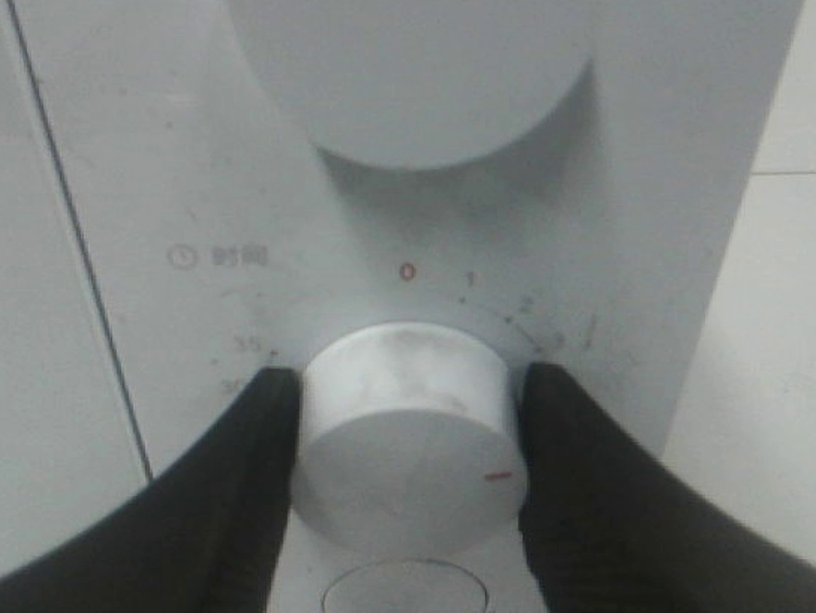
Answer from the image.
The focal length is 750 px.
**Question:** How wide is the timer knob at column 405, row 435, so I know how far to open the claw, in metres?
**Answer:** Best guess: 0.032 metres.

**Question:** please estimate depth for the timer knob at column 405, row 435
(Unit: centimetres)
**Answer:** Approximately 10.6 centimetres.

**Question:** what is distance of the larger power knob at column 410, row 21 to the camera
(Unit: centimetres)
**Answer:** That's 7.2 centimetres.

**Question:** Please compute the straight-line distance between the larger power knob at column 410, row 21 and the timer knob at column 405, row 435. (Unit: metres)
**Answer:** That's roughly 0.060 metres.

